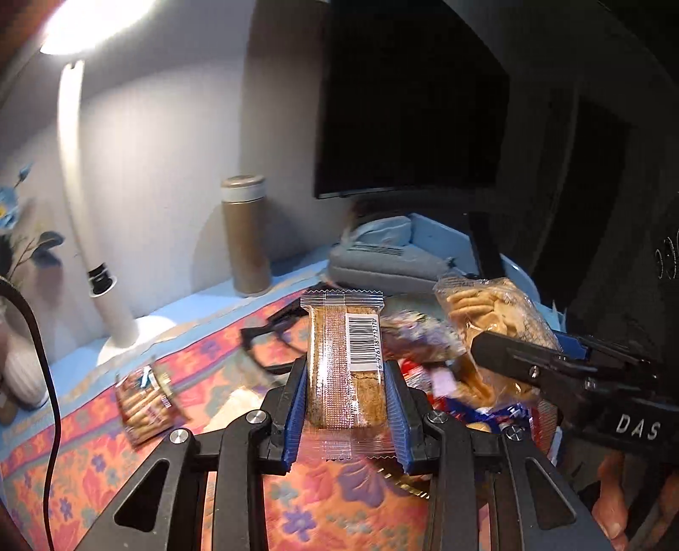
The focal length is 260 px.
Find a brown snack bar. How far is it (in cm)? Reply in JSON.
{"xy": [339, 364], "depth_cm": 11.2}
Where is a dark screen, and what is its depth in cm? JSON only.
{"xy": [406, 96], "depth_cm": 37.2}
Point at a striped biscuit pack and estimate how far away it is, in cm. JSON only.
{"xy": [146, 399], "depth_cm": 21.4}
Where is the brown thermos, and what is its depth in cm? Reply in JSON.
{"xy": [246, 237], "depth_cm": 37.3}
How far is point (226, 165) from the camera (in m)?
0.35
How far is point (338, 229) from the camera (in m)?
0.61
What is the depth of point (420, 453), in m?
0.07
